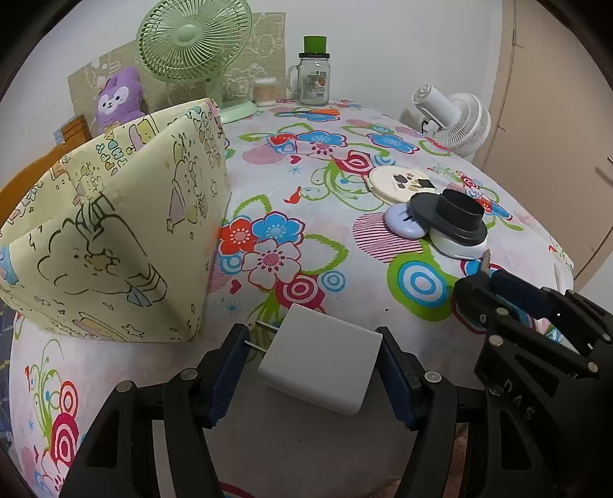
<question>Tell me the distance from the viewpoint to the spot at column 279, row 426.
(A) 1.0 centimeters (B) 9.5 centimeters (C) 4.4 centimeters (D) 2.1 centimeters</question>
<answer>(B)</answer>
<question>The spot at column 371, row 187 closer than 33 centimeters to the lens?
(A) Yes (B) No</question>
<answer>(A)</answer>
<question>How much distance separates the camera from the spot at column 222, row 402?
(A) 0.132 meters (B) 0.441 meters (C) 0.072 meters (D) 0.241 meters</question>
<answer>(C)</answer>
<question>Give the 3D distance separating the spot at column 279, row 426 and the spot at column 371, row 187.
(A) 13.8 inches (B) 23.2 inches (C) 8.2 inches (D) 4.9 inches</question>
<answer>(C)</answer>
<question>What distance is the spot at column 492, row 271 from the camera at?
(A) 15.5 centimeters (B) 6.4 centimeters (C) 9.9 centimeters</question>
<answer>(A)</answer>
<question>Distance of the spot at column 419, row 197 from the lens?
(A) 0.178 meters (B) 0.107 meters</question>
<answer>(A)</answer>
